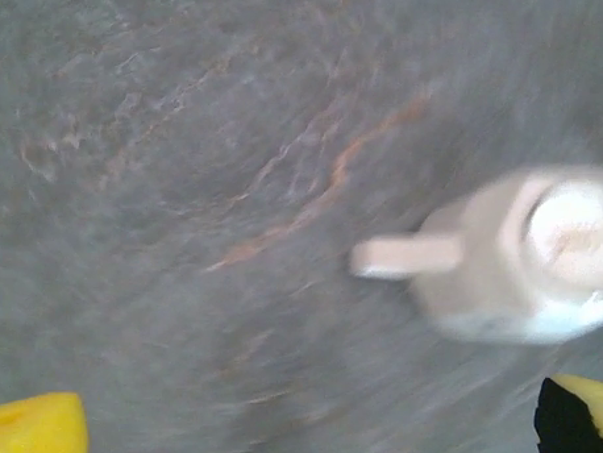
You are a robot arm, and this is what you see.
From the viewpoint of this photo, the spot at (x=602, y=124) is 33 cm away.
From the viewpoint of this photo, the white mug at (x=532, y=253) is 20 cm away.
From the viewpoint of this photo, the spot at (x=283, y=400) is 30 cm away.
From the viewpoint of this photo, the spot at (x=548, y=346) is 31 cm away.
From the viewpoint of this photo, the spot at (x=302, y=253) is 31 cm away.
